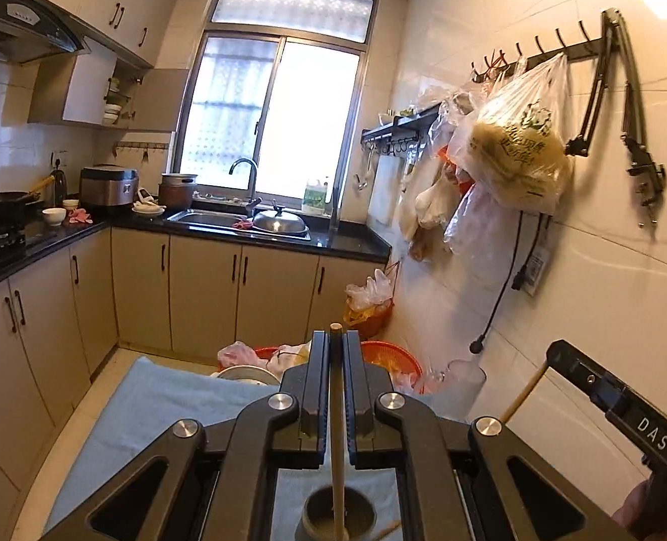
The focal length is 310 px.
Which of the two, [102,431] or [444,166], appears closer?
[102,431]

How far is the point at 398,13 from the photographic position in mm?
1588

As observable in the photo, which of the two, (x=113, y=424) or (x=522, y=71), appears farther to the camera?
(x=522, y=71)

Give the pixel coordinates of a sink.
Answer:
(231, 219)

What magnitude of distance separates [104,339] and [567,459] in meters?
1.913

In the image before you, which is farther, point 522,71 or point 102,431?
point 522,71

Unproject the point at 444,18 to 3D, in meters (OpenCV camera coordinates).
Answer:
(0.529, -1.195, 1.035)

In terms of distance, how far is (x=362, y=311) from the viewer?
1332 millimetres

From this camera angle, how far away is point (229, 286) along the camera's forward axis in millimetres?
1458

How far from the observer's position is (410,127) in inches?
47.25

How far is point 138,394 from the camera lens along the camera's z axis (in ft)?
1.500

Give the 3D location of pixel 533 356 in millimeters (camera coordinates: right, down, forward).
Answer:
(434, 191, 553)

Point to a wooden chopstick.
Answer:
(337,428)

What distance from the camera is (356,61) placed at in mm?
1768

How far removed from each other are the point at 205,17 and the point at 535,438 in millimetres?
2616

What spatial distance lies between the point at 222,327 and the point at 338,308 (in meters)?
0.613

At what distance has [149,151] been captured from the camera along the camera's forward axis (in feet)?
5.383

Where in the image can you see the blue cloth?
(158,408)

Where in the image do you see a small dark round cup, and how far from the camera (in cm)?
[360,516], 27.5 cm

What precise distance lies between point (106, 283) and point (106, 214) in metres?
0.359

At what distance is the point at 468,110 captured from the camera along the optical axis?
716 millimetres
